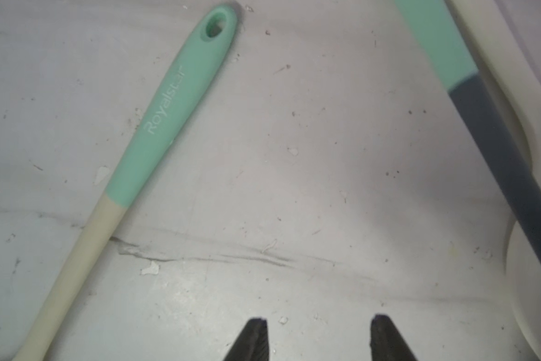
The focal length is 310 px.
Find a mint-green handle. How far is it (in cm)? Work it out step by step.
Pixel: (189, 75)
Endpoints: (114, 201), (230, 7)
Size in the image = sqrt((230 - 114)**2 + (201 - 7)**2) = 226 px
True size ~ 10.9 cm
Depth = focal length * true size / size in the image = 310 * 10.9 / 226 = 15.0 cm
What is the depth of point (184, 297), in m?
0.169
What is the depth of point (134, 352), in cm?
17.0
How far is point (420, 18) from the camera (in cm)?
15.4
